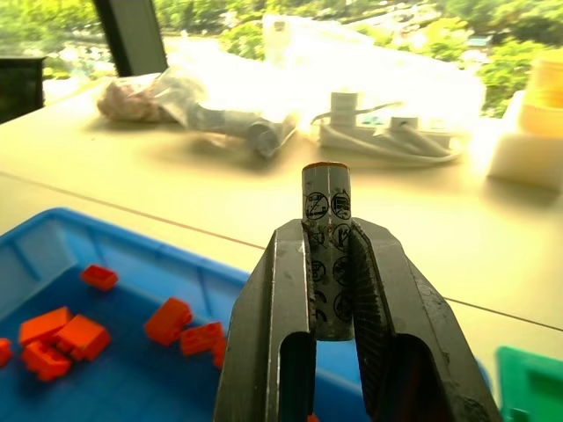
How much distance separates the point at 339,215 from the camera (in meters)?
0.093

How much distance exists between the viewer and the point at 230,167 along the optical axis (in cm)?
45.2

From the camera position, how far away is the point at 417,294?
0.215ft

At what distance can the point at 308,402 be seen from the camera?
6.1 cm

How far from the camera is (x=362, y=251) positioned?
0.079 meters

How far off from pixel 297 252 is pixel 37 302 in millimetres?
311

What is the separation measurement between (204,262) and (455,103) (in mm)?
360

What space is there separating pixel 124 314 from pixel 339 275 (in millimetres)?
247

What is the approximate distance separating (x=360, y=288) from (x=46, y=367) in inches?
9.85

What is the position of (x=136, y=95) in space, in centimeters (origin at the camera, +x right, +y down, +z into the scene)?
(-22.8, -18.7, 56.1)

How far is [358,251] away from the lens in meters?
0.082

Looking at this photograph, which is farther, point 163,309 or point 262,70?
point 262,70

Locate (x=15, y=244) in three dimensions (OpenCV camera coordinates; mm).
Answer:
(-216, 28, 283)

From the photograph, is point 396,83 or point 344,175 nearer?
point 344,175

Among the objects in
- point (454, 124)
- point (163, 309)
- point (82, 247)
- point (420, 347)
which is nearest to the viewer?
point (420, 347)

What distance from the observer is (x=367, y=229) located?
8.6 centimetres

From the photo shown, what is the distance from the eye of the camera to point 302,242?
82mm
